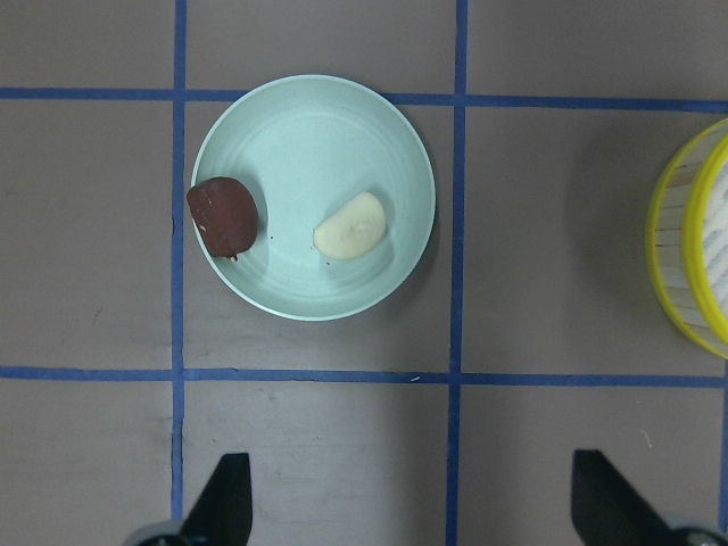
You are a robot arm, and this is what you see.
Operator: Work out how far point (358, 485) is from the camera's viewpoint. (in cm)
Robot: 46.2
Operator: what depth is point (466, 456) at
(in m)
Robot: 0.461
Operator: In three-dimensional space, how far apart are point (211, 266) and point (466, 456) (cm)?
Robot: 27.8
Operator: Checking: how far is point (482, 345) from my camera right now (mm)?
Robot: 459
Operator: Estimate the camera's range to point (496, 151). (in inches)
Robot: 17.9
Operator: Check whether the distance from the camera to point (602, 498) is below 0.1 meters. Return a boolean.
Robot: false
